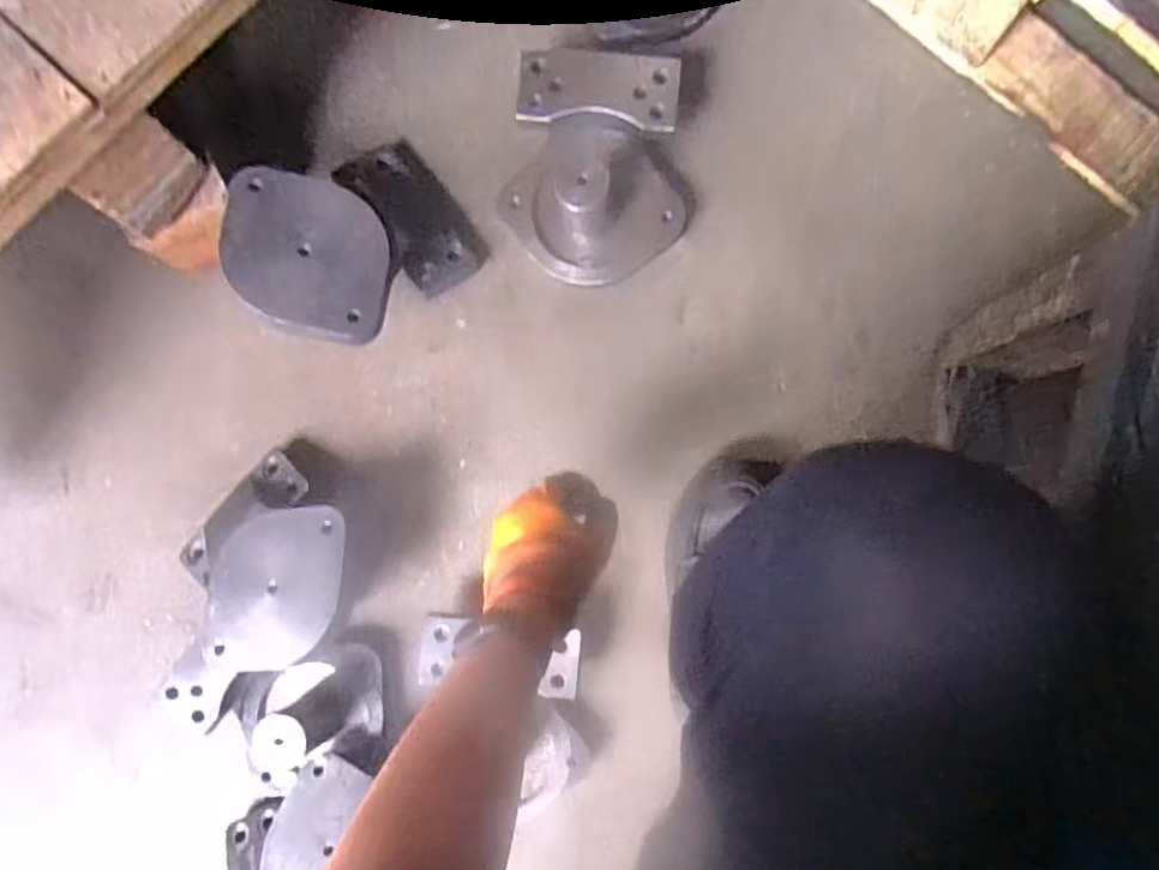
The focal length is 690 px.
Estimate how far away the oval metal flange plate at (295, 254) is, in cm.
58.8
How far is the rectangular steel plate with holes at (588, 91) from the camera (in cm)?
61.9
